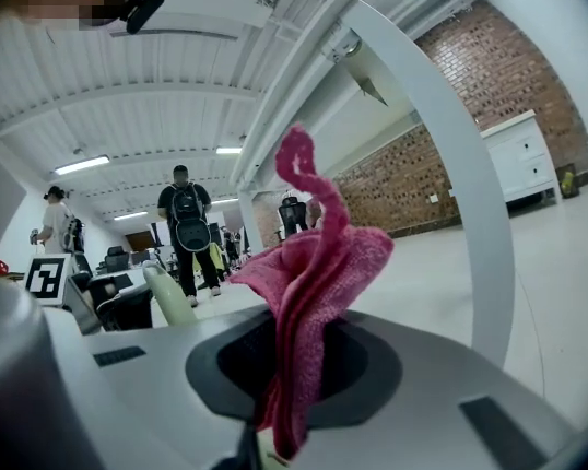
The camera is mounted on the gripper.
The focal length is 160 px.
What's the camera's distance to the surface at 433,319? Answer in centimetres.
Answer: 42.3
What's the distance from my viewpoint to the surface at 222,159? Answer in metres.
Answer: 3.785
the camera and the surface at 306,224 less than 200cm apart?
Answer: no
